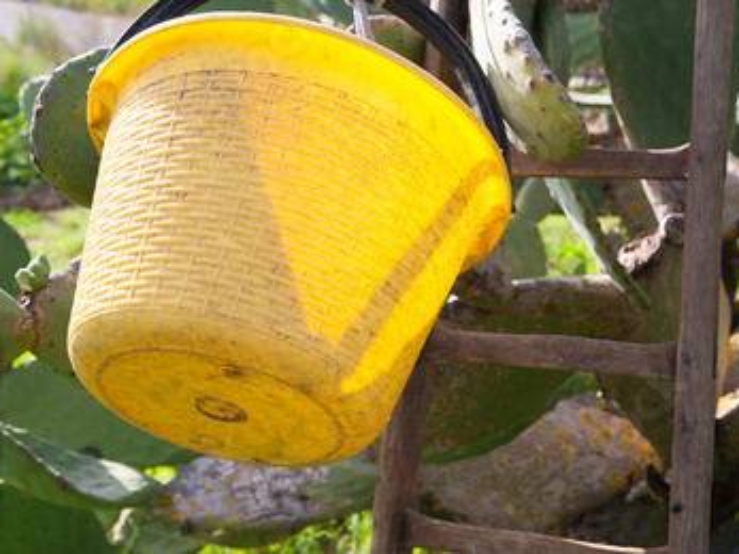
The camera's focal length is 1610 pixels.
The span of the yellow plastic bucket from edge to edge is 31.1 cm.
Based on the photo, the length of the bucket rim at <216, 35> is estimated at 29.4 cm.
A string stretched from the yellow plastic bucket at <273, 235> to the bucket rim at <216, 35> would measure 15.8 cm.
